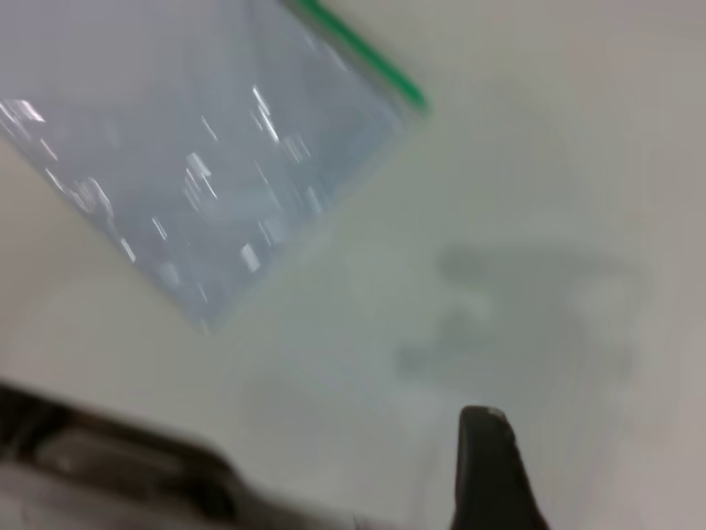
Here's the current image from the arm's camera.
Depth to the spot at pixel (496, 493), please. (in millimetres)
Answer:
94 millimetres.
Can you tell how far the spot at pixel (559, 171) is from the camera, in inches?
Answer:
19.0 inches.
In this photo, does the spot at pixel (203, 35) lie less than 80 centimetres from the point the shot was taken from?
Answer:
Yes.
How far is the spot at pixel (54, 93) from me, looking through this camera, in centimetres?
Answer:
52.3 centimetres.
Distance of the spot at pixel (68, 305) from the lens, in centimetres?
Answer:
51.9 centimetres.
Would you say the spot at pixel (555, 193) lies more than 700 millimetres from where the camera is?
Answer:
No.
